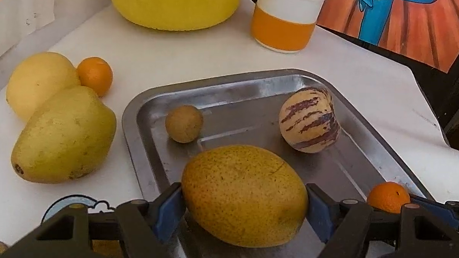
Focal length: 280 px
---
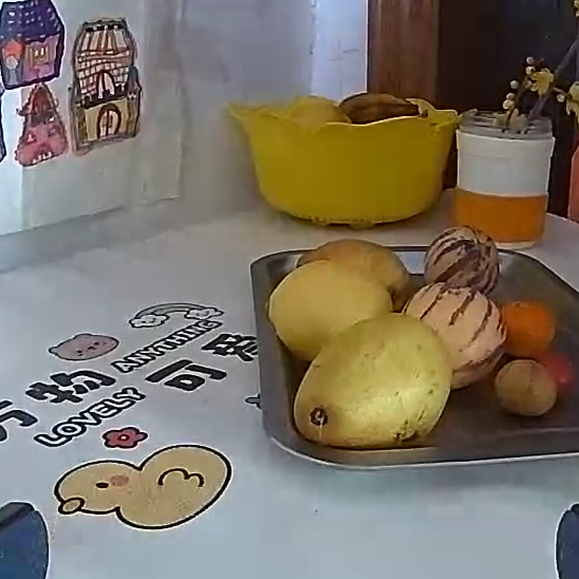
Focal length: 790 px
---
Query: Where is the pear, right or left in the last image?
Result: right
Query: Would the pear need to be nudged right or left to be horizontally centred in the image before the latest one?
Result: right
